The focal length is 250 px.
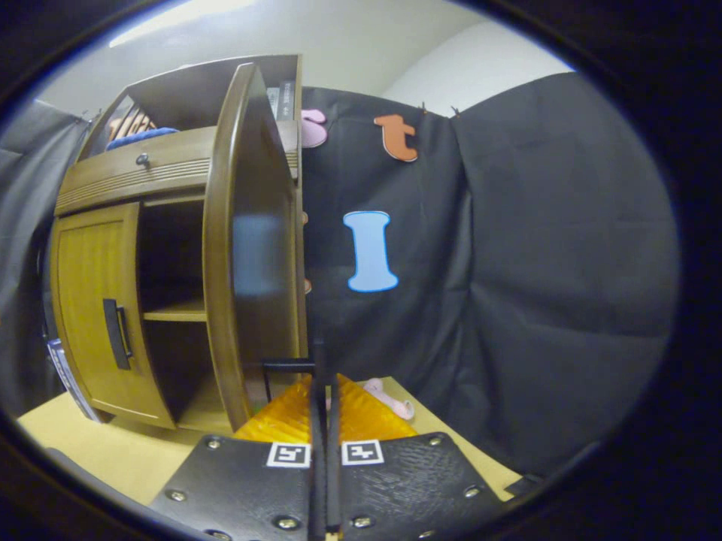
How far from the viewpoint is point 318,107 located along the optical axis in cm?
83.0

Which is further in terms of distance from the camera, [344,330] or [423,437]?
[344,330]

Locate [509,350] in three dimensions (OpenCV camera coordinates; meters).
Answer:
(0.589, 0.336, 0.760)

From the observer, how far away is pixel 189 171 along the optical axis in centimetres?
28.9

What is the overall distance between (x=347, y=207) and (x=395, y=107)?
74.3 centimetres

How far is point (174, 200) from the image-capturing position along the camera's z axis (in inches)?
11.48

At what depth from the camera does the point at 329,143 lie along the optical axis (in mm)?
831

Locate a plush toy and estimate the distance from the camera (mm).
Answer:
[389,398], 515 mm

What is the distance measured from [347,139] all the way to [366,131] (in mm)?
113

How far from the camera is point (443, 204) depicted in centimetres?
95.8

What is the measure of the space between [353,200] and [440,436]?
2.861 ft

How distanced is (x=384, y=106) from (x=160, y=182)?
111.9 centimetres

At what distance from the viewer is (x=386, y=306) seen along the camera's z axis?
2.849ft

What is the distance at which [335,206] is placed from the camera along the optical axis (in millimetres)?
830

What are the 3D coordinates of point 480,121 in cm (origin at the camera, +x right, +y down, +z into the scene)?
(65.6, -85.3, 89.8)

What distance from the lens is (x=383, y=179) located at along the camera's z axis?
0.903 meters

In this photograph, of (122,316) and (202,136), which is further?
(202,136)

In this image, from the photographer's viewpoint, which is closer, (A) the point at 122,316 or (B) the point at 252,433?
(B) the point at 252,433
